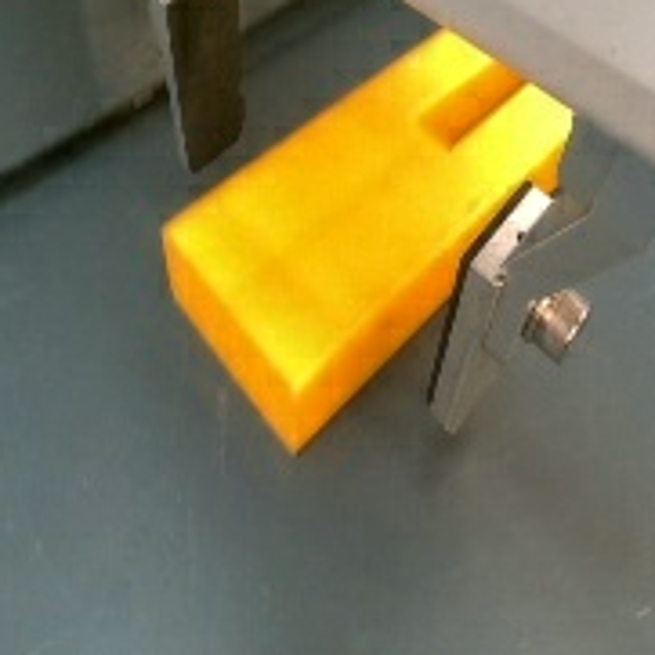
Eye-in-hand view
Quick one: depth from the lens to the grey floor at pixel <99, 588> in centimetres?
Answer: 11.7cm
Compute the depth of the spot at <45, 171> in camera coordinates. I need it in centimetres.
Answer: 17.9cm
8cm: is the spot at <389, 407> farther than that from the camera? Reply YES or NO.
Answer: YES
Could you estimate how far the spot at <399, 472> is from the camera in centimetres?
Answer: 13.5cm
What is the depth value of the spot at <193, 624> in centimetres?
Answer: 11.4cm
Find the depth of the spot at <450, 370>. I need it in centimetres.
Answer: 13.3cm
